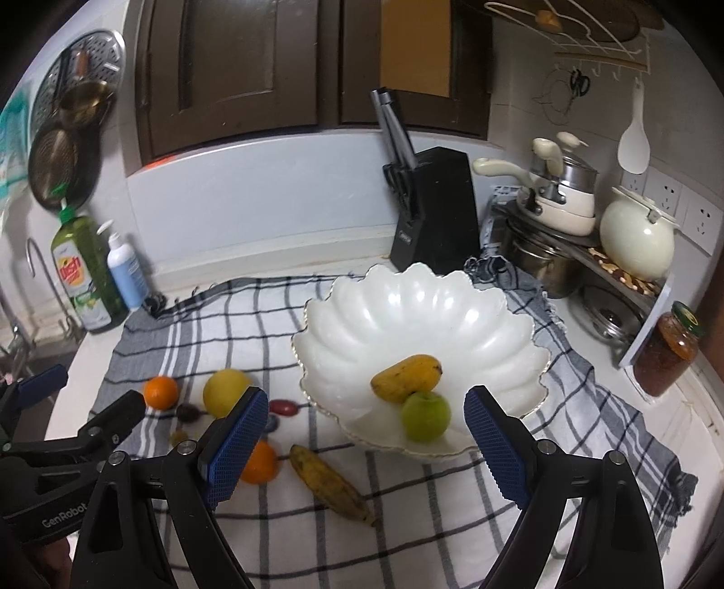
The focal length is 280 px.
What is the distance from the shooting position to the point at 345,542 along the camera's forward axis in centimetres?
18.0

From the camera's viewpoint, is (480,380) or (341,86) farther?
(341,86)

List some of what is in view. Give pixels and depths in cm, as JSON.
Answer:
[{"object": "banana", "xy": [333, 483], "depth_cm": 20.6}, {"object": "checked cloth", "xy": [407, 535], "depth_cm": 18.5}, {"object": "mango", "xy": [406, 378], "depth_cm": 27.6}, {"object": "bowl", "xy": [407, 313], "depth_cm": 39.8}, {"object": "smooth green apple", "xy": [426, 416], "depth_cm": 23.3}]

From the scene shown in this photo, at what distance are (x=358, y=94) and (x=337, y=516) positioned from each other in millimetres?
642

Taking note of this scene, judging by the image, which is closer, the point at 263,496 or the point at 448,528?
the point at 448,528

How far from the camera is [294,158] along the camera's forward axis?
42.0cm

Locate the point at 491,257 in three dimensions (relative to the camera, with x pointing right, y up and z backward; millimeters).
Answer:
(247, 107, -505)

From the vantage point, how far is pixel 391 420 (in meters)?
0.269

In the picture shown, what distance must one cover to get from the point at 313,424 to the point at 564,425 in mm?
298

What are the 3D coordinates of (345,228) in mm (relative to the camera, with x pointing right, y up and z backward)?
(-40, 164, -533)

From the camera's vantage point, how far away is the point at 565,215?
1.247 feet

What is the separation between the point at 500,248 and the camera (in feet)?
1.772

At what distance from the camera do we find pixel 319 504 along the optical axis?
0.208m

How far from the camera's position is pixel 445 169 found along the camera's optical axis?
38.3cm

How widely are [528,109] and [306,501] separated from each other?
0.794 metres

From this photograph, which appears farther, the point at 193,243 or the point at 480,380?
the point at 193,243

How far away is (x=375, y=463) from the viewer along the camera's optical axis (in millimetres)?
245

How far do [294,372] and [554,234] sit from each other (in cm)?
46.7
